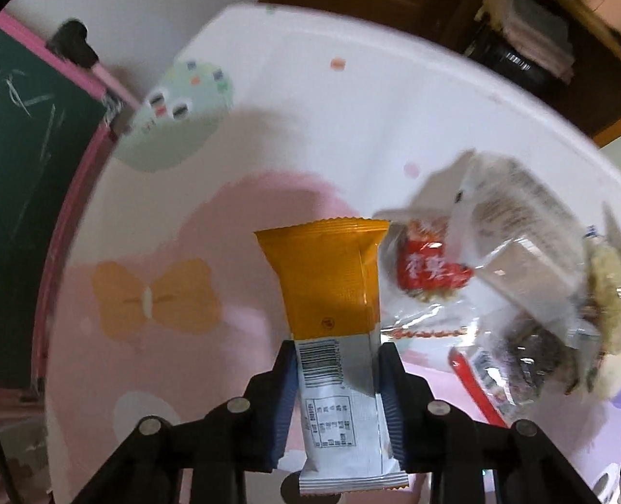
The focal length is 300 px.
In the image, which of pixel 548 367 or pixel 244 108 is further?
pixel 244 108

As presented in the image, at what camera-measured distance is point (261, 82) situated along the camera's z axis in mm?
206

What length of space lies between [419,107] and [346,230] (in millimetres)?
162

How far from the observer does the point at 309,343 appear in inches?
4.04

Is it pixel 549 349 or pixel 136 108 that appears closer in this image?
pixel 549 349

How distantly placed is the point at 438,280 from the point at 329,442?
98 mm

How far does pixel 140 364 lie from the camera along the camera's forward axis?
16.8cm

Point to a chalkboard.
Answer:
(1,180)

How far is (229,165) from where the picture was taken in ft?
0.630

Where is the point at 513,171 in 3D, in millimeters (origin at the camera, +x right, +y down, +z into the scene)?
(120, -51, 143)

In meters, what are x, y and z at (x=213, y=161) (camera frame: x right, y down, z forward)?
(-0.068, -0.063, 0.193)

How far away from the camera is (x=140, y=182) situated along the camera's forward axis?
0.193 m

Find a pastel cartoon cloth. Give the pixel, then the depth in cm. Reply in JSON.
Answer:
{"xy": [287, 141], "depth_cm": 19.4}

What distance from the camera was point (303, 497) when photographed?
0.147 m

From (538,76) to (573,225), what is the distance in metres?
0.810

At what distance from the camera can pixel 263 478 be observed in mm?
151

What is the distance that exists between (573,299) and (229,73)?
0.993 feet

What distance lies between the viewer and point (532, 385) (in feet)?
0.504

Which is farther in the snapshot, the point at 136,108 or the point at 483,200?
the point at 136,108
